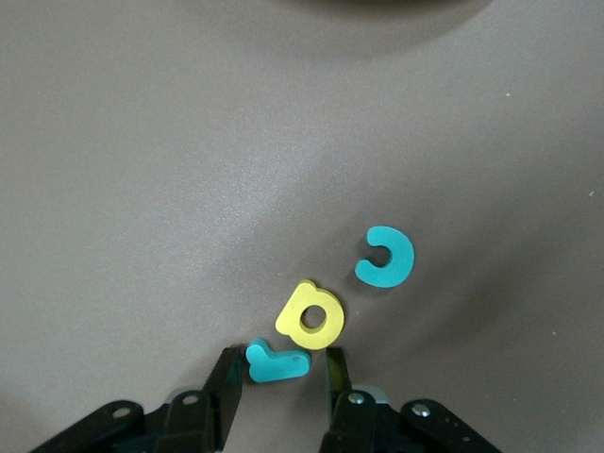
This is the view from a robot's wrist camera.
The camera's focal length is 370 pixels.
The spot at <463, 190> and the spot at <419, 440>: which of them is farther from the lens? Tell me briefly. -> The spot at <463, 190>, by depth.
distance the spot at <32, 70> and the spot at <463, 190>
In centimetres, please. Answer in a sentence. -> I get 19.9 cm.
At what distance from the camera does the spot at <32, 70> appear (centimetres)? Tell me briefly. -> Looks like 16.5 cm.
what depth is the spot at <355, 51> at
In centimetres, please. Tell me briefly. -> Estimated at 15.6 cm.
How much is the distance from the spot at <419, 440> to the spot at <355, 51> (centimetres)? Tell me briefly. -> Looks like 14.6 cm.
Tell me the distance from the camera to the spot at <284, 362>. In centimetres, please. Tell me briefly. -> Maybe 15.3 cm.
